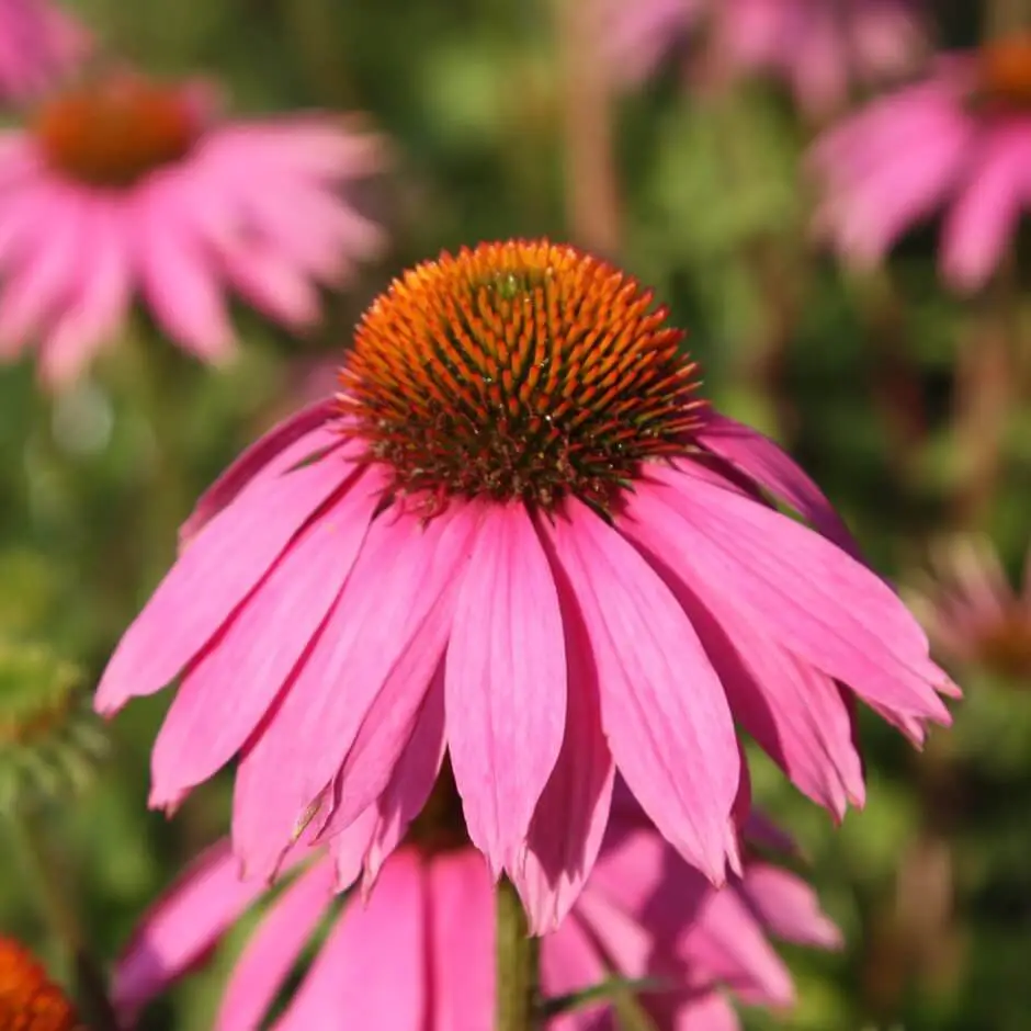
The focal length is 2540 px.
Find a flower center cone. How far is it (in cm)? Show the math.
Position in the image: (518, 376)
Endpoints: (340, 376), (695, 383)
Size in the image = √((695 - 340)² + (383 - 376)²) = 355 px
Actual size ≈ 3.6 cm
Distance = focal length × actual size / size in the image = 2540 × 3.6 / 355 = 25.8 cm
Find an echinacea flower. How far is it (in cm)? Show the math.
Position in the image: (517, 590)
Endpoints: (161, 590), (892, 590)
Size in the image = 892 - 161 = 731 px
Actual size ≈ 6.9 cm
Distance = focal length × actual size / size in the image = 2540 × 6.9 / 731 = 24.0 cm
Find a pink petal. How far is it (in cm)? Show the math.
Position in the image: (568, 789)
Endpoints: (548, 930), (562, 571)
Size in the image = √((562 - 548)² + (930 - 571)²) = 359 px
Actual size ≈ 3.3 cm
Distance = focal length × actual size / size in the image = 2540 × 3.3 / 359 = 23.3 cm
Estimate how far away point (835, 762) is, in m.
0.241
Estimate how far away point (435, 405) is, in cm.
25.7
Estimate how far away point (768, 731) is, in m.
0.239
